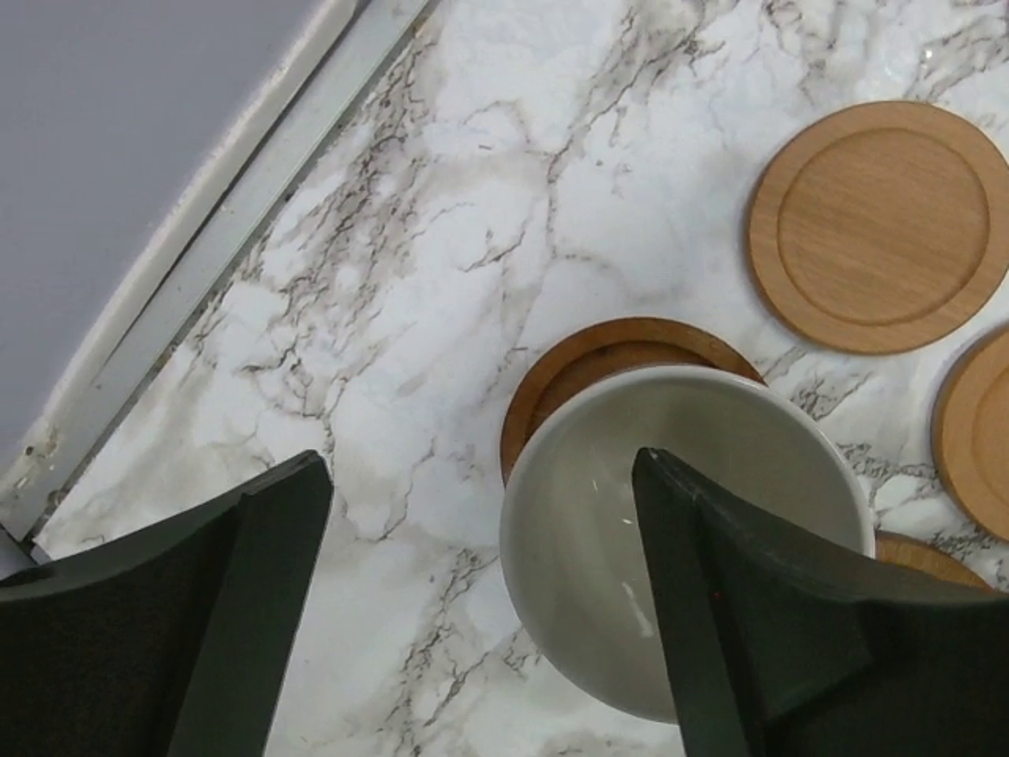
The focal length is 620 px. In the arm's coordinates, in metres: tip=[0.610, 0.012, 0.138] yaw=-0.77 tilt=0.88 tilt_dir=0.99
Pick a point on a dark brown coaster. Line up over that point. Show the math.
Dark brown coaster: pixel (599, 355)
Going straight down, the gripper lands at: (545, 428)
Offset right in the picture ≈ 0.021 m
Offset up in the picture ≈ 0.029 m
Picture right, in the arm's axes = (cos(yaw), sin(yaw)) = (cos(-0.77), sin(-0.77)) = (0.718, -0.696)
Picture up, in the arm's axes = (-sin(yaw), cos(yaw)) = (0.696, 0.718)
Move = offset right × picture right + offset up × picture up = 0.021 × (0.718, -0.696) + 0.029 × (0.696, 0.718) = (0.035, 0.006) m
New position = tip + move = (0.610, 0.012) + (0.035, 0.006) = (0.645, 0.018) m
Distance to move = √(0.035² + 0.006²) = 0.036 m
Lined up before moving (within 0.02 m)? 0.036 ≥ 0.02, so no
